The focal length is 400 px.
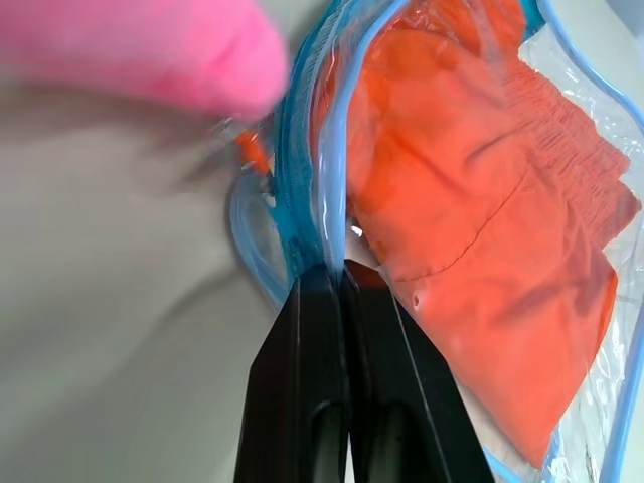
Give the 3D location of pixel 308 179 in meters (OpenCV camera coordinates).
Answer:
(-0.002, -0.015, 0.095)

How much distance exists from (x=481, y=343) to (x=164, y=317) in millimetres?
106

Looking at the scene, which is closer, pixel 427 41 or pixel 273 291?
pixel 273 291

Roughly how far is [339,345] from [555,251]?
0.146 m

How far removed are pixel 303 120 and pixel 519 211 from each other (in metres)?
0.110

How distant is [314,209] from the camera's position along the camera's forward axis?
0.093 meters

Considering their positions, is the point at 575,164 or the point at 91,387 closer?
the point at 91,387

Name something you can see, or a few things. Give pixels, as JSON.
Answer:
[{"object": "soft pink plush toy", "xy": [152, 50]}]

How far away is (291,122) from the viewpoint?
10.2 cm

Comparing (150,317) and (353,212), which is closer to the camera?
(150,317)

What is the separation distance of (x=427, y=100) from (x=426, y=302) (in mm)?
76

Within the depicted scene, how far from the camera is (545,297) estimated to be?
15.9 centimetres

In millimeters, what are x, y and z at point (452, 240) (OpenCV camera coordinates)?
(48, 0, 141)

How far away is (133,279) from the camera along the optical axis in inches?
3.91

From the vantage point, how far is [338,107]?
105 mm

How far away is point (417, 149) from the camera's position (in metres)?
0.141

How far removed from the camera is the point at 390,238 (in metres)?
0.129

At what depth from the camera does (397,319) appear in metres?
0.070
